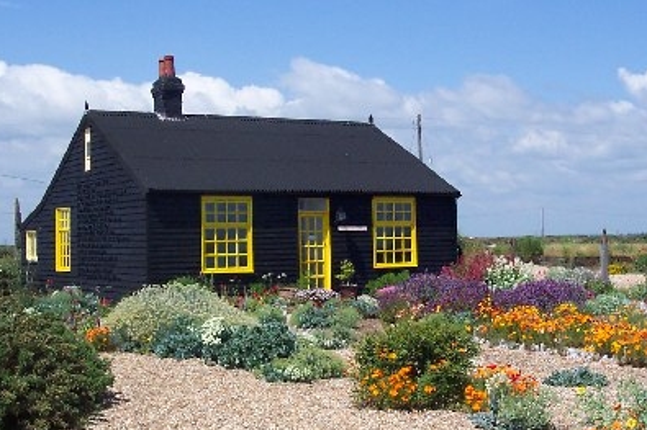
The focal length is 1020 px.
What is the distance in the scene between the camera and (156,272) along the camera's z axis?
21.2 m

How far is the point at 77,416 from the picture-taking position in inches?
349

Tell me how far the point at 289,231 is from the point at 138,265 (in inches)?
135

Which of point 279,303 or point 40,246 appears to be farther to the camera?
point 40,246

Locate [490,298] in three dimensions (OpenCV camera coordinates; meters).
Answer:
(2.72, 1.36, 16.43)

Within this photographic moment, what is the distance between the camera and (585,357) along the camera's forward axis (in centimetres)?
1281

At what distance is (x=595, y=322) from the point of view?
14.0 meters

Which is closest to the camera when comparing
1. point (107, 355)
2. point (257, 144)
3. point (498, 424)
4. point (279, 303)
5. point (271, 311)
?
point (498, 424)

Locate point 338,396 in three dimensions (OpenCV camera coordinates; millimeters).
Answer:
(149, 1819, 10186)

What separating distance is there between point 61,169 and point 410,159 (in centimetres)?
885

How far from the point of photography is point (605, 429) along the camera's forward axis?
7293 mm

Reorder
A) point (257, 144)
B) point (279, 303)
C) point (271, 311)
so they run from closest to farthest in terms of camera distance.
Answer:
1. point (271, 311)
2. point (279, 303)
3. point (257, 144)

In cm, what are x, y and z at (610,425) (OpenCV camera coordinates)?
(207, 153, 725)

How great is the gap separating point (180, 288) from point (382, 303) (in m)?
3.89

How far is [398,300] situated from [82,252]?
998cm

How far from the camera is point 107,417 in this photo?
9169 mm

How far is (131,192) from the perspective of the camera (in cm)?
2175

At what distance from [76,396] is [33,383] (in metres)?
0.37

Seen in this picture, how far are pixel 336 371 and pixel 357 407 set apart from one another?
1859mm

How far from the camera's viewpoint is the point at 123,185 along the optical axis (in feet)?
72.9

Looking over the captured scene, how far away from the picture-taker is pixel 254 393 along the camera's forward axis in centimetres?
1034

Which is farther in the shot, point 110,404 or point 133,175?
point 133,175

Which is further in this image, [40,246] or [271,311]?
[40,246]
